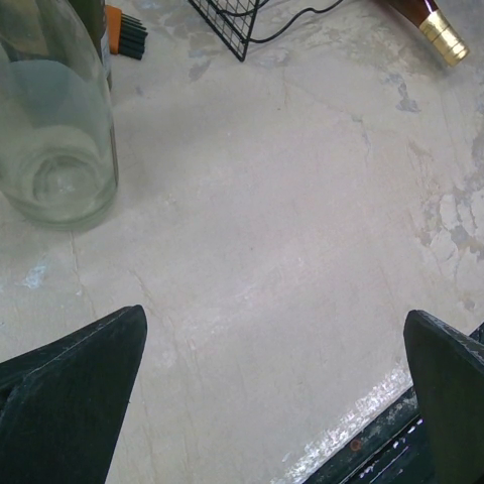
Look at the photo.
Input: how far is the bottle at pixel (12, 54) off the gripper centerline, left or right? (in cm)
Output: 11.8 cm left
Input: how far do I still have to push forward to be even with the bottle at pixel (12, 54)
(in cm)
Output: 10.8 cm
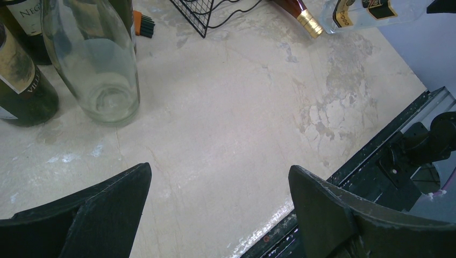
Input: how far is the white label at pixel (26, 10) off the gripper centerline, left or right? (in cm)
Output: 23.5 cm left
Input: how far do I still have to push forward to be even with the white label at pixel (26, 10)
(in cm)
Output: 20.6 cm
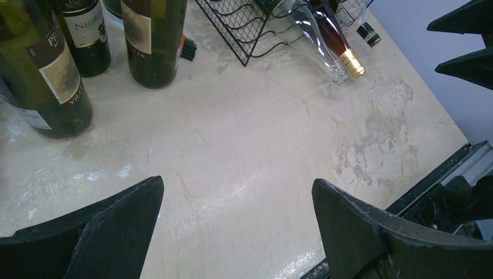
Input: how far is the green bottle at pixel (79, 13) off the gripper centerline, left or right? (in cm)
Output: 18.7 cm left
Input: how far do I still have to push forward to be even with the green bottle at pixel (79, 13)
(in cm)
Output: 21.5 cm
